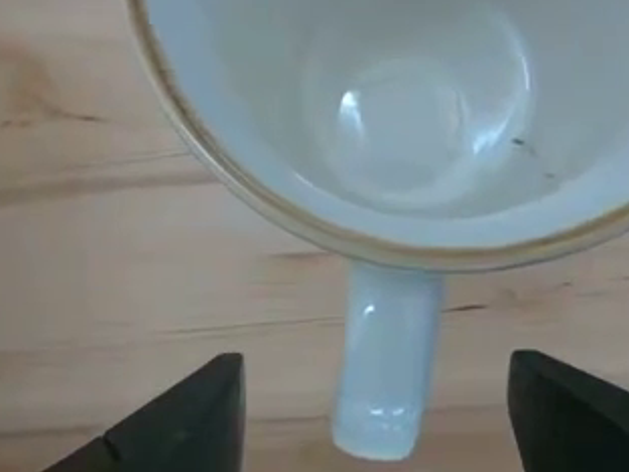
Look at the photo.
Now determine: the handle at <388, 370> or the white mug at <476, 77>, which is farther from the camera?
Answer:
the white mug
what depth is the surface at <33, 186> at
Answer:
216 mm
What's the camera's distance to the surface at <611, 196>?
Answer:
87 mm
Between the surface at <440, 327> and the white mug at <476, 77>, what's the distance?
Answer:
77 mm
